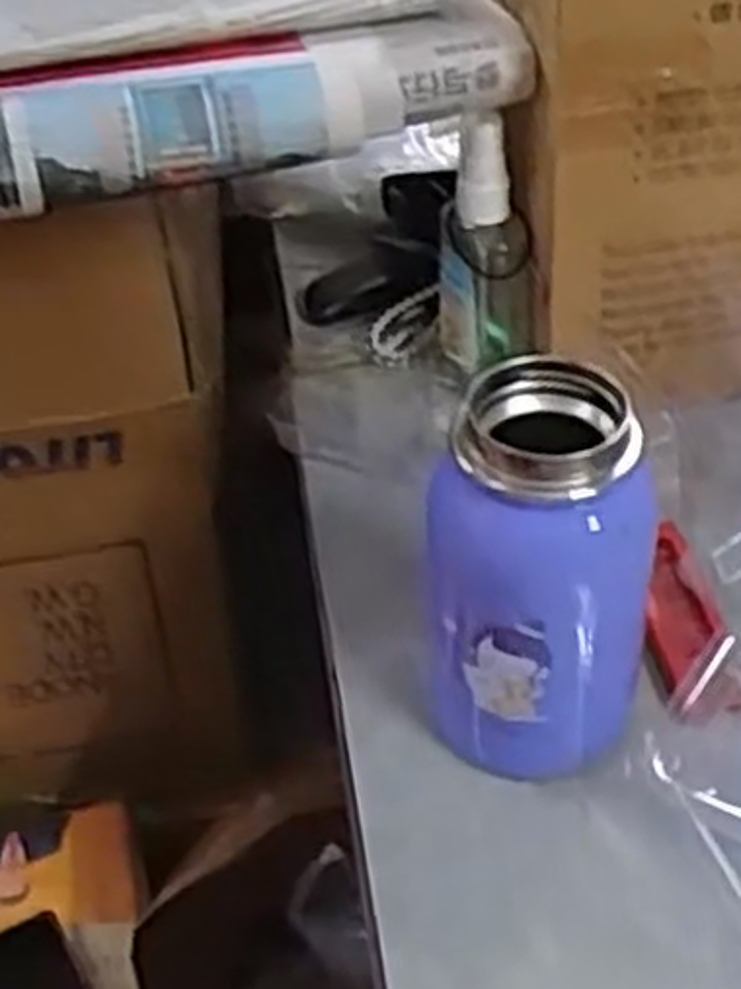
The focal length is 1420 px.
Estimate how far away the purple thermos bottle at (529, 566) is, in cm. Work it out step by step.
Edges: (542, 355), (542, 780)
True span ≈ 14.2 cm
Apparent span = 780 - 355 = 425 px
Distance from the camera = focal length * true span / apparent span = 1420 * 14.2 / 425 = 47.4 cm
